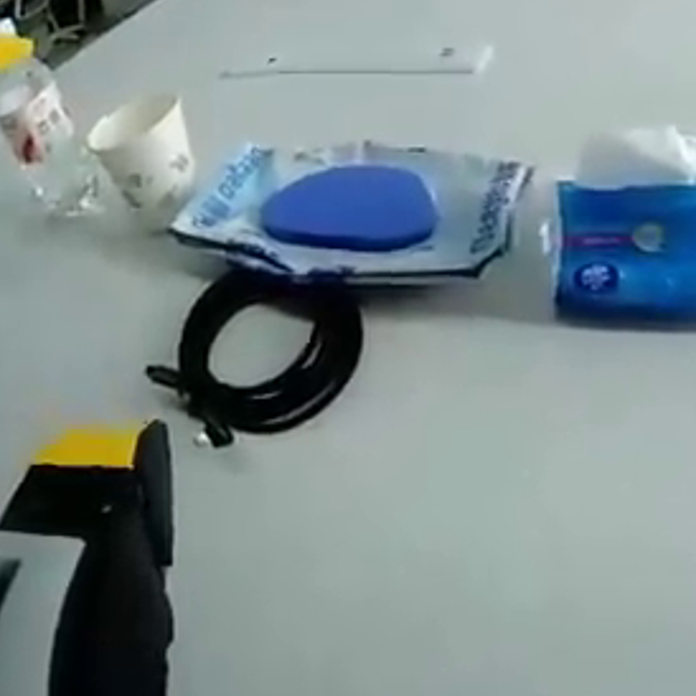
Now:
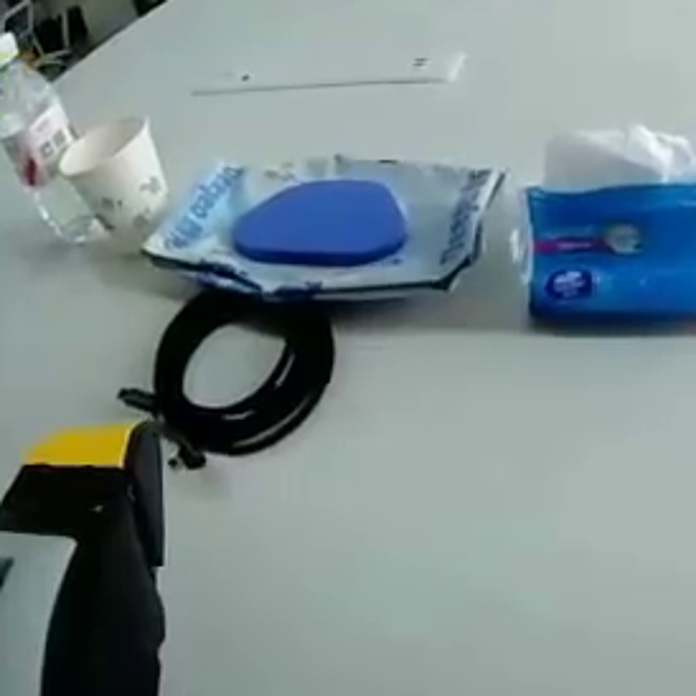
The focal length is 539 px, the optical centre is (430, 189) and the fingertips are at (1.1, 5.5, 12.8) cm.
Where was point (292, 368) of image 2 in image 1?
[320, 350]
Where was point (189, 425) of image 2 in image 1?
[215, 403]
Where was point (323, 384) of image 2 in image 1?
[351, 368]
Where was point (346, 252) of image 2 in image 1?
[376, 238]
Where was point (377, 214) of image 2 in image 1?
[407, 201]
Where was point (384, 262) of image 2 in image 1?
[415, 249]
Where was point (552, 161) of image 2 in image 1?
[585, 157]
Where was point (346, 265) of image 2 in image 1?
[377, 250]
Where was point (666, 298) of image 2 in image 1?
[689, 296]
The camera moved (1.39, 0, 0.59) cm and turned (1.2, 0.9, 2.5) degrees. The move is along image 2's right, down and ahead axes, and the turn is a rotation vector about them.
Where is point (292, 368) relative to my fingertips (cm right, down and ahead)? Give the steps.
Match in image 1: (320, 350)
Lens distortion: too large to triangulate
Depth ~ 26.2 cm
Right of the camera ~ -7.2 cm
Down from the camera ~ 9.3 cm
Offset = (right, down, depth) - fingertips = (-7.2, 9.3, 26.2) - (1.1, 5.5, 12.8) = (-8.3, 3.8, 13.4) cm
Would closing now pinch that exact spot? no
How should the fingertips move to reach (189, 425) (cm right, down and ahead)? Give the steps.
Match in image 1: (215, 403)
Lens distortion: too large to triangulate
Depth ~ 23.8 cm
Right of the camera ~ -12.4 cm
Down from the camera ~ 12.2 cm
Offset = (right, down, depth) - fingertips = (-12.4, 12.2, 23.8) - (1.1, 5.5, 12.8) = (-13.5, 6.7, 11.0) cm
Would closing now pinch that exact spot? no
